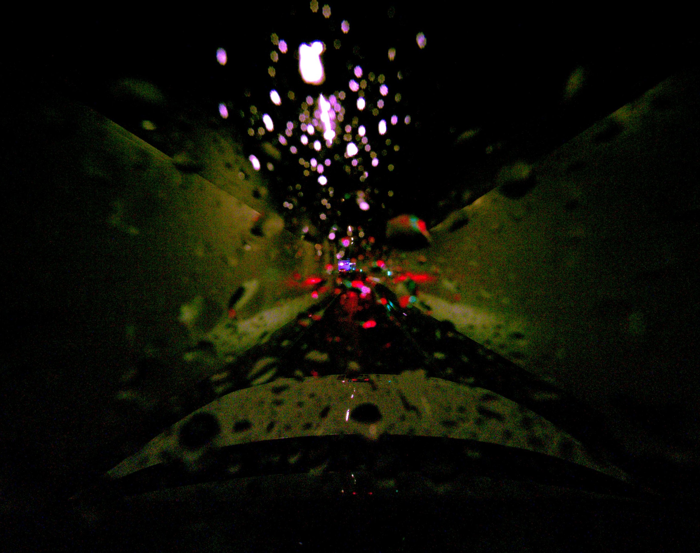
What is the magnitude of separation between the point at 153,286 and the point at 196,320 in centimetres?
91

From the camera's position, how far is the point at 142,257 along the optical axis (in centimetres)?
284

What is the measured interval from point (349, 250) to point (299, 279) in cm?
3953

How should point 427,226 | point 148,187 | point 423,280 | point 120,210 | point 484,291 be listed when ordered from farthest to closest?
point 423,280
point 427,226
point 484,291
point 148,187
point 120,210

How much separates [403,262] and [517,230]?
10.7 meters

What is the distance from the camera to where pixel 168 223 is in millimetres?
3251

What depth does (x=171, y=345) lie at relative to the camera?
3.18m

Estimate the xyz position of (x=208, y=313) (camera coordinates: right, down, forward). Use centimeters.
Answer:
(-224, 58, 401)

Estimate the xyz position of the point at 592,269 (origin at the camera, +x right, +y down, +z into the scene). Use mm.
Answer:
(2554, -56, 2811)

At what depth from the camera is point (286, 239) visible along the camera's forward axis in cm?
870

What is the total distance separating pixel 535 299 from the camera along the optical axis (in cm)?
376

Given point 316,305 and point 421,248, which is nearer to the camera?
point 421,248

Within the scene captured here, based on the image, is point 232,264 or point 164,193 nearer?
point 164,193

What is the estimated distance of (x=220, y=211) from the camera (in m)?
4.47

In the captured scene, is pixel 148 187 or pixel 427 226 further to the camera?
pixel 427 226

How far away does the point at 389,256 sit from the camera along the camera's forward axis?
21.5 m

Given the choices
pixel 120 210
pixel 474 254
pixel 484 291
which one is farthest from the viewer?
pixel 474 254

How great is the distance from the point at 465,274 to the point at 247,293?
490cm

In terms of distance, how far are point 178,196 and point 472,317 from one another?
19.3 feet

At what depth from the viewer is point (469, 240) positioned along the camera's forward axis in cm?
585

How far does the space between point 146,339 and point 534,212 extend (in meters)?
5.11

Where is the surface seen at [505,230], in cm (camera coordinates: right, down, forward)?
(255, -75, 444)

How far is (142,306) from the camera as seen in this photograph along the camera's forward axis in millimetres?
2817
